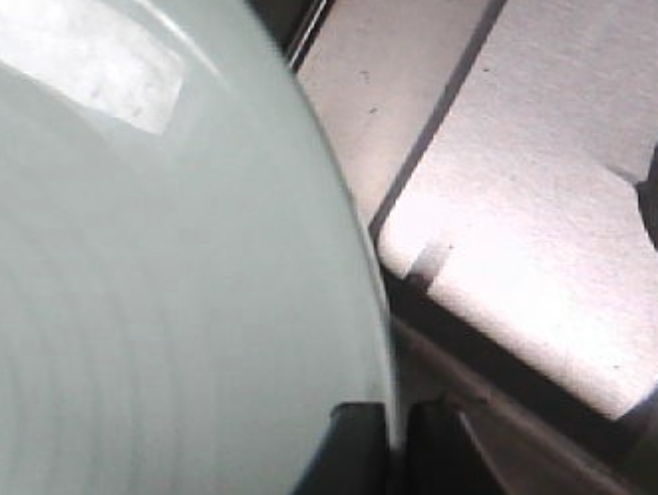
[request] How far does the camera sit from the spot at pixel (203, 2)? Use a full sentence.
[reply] Relative to the camera, the spot at pixel (203, 2) sits at a depth of 14.4 cm.
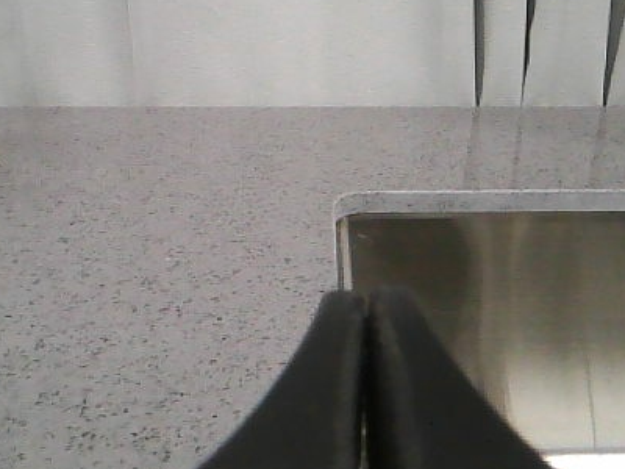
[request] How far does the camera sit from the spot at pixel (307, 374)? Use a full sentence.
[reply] Relative to the camera, the spot at pixel (307, 374) sits at a depth of 9.3 cm.
